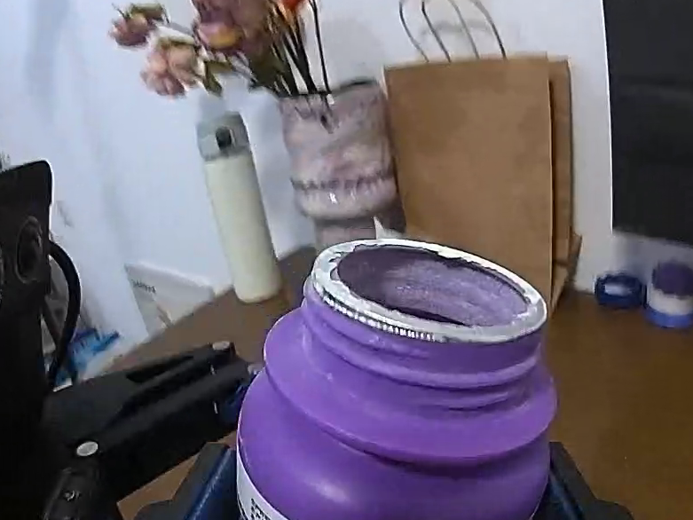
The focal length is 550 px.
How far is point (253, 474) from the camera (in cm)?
9.0
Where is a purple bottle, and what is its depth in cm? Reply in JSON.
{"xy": [394, 418], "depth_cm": 8.1}
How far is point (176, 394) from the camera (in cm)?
16.0
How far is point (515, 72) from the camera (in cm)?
48.3
